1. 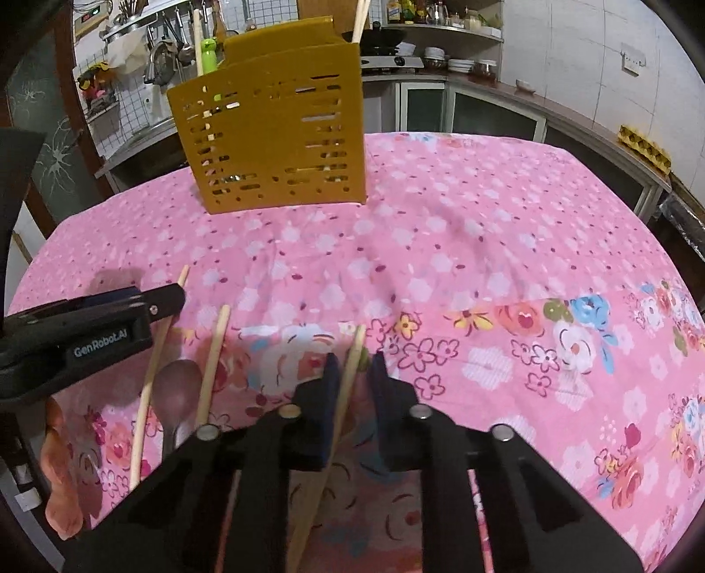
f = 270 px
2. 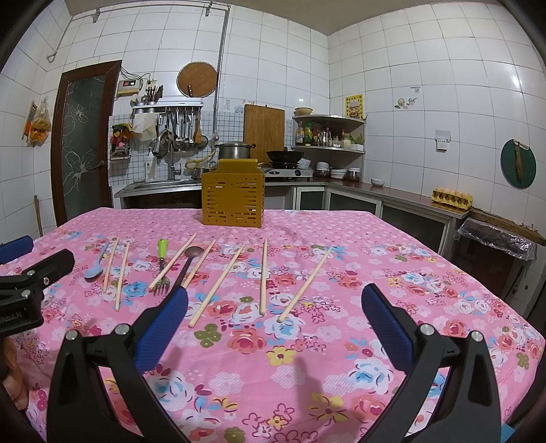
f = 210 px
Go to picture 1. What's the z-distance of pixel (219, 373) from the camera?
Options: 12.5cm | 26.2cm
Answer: 12.5cm
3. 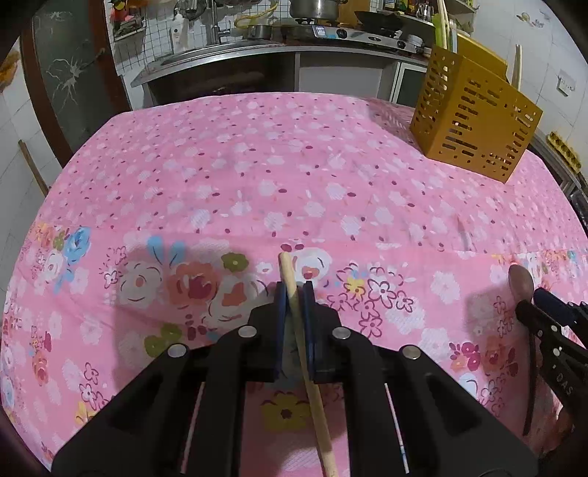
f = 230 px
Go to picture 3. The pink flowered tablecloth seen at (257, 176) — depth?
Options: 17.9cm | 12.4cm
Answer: 17.9cm
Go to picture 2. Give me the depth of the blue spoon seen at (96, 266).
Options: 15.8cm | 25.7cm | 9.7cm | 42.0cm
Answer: 25.7cm
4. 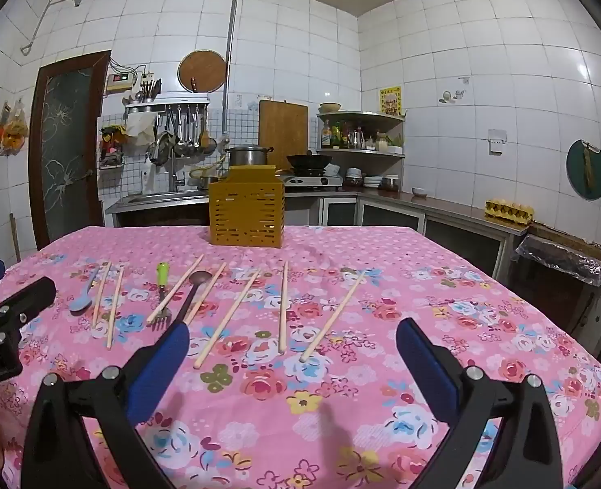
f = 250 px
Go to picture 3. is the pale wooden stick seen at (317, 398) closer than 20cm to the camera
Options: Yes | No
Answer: Yes
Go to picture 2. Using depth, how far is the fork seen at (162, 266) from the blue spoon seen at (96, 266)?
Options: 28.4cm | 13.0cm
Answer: 13.0cm
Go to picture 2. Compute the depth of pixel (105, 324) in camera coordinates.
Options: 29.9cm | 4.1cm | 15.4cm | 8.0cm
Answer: 15.4cm
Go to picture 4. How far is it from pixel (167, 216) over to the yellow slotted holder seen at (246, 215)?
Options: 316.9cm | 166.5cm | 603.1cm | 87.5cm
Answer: 87.5cm
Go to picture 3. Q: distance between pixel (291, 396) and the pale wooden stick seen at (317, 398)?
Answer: 1.3cm
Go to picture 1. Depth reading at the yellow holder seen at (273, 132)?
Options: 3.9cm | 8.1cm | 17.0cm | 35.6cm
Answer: 17.0cm
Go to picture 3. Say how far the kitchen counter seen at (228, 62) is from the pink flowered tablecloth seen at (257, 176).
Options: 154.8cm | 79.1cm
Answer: 79.1cm
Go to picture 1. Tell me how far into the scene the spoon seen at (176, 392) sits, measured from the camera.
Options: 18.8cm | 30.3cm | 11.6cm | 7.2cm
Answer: 11.6cm
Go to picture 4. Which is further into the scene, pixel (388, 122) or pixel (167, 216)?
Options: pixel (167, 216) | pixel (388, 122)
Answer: pixel (388, 122)
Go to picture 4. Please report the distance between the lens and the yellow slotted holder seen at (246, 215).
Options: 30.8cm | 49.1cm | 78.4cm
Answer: 49.1cm
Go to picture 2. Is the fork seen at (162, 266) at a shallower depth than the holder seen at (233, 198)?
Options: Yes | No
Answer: Yes
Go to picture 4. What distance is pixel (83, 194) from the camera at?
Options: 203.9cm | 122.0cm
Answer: 122.0cm
